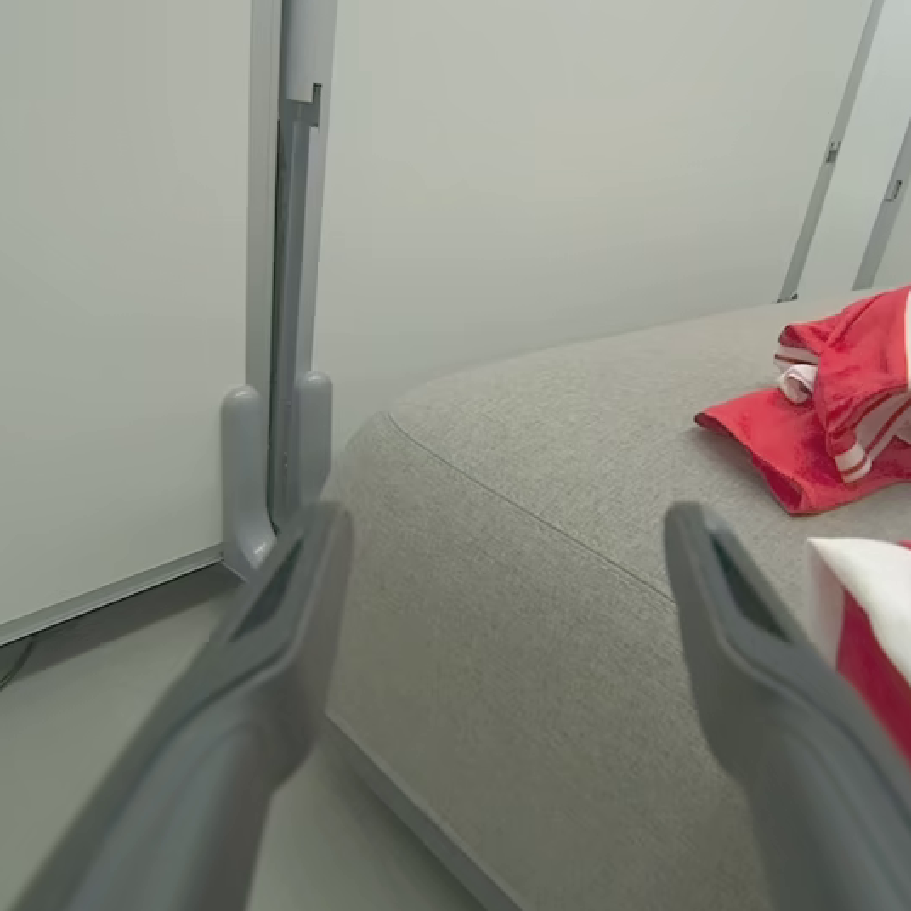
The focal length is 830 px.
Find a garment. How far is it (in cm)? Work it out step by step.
Pixel: (886, 410)
Edges: (871, 297), (903, 479)
Apparent size = √((903 - 871)² + (479 - 297)²) = 185 px
True size ≈ 10.6 cm
Distance = focal length × true size / apparent size = 830 × 10.6 / 185 = 47.6 cm
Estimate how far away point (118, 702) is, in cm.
71.3
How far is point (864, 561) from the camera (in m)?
0.17
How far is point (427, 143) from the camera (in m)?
0.78
